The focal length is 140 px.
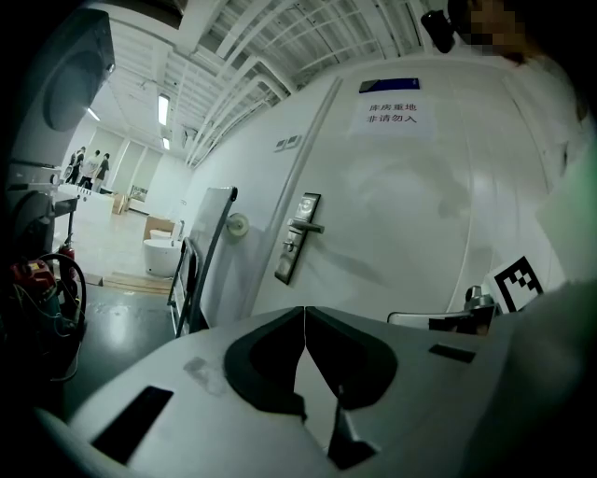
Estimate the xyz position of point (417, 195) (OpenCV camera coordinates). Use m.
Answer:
(0.302, -0.107, 0.295)

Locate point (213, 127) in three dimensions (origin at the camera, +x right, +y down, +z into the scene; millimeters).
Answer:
(-1467, -1850, 1801)

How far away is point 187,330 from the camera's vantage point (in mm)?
585

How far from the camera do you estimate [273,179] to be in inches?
28.86

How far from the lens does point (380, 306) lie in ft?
0.972

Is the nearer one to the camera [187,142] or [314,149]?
[314,149]

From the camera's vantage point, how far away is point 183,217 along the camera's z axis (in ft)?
9.969

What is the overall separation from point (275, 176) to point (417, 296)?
77.5 centimetres

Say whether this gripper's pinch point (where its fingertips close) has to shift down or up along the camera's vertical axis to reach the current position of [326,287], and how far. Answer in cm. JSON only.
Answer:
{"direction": "down", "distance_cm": 9.0}

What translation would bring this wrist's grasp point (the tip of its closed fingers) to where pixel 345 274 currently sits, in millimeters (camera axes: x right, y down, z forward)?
(115, 48, 257)

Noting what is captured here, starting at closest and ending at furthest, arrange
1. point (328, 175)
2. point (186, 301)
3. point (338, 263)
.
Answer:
point (338, 263) < point (328, 175) < point (186, 301)

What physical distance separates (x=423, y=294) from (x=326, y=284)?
0.821 ft

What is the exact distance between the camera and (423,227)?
27.5 centimetres

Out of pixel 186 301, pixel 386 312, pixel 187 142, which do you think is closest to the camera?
pixel 386 312

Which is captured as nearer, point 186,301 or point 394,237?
point 394,237

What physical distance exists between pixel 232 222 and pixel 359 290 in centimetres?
63.2

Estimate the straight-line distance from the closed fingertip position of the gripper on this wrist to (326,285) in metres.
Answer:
0.300

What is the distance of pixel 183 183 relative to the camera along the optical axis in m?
4.096

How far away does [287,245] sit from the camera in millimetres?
487

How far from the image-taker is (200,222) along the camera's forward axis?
82.4 cm

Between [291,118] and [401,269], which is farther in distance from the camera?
[291,118]

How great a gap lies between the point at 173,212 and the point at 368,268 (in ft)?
19.581

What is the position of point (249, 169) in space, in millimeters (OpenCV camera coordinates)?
(-388, -518, 989)

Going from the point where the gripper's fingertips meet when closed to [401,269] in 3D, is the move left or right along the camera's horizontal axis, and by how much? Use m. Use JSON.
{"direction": "right", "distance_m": 0.232}

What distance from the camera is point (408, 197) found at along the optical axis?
309 millimetres

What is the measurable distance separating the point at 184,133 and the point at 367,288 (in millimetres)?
4496

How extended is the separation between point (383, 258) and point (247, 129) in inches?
76.60
